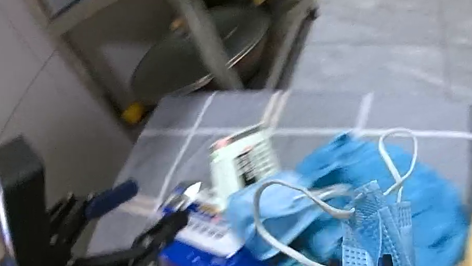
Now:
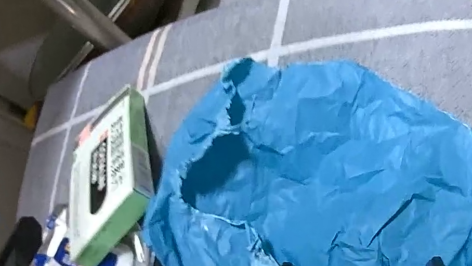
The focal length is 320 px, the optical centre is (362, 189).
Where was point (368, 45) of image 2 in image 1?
[413, 138]
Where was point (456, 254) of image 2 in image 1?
[438, 239]
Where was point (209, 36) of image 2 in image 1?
[318, 109]
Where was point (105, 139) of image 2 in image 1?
[248, 151]
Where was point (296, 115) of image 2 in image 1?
[371, 167]
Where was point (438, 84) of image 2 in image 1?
[443, 165]
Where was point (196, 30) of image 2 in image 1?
[308, 102]
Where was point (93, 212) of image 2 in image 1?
[245, 186]
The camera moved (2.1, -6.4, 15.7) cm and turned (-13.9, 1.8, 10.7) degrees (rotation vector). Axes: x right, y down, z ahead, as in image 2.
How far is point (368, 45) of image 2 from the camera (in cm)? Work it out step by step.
Same point in image 1: (413, 138)
Lens distortion: too large to triangulate
Depth by eye ≈ 17.8 cm
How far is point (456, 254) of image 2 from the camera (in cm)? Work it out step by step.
Same point in image 1: (438, 239)
Lens distortion: small
Without the rotation = (438, 239) rotated by (13.9, -1.8, -10.7) degrees = (428, 147)
Parallax in y = 147 − 254 = -107 px
Pixels from centre = 147 − 189 = -42 px
Depth = (focal length × move down − pixels from centre × move ahead) / parallax = (320 × (-6.4) − (-42) × 15.7) / (-107) = (-2048 − (-659.4)) / (-107) = -1388.6 / (-107) = 13.0 cm
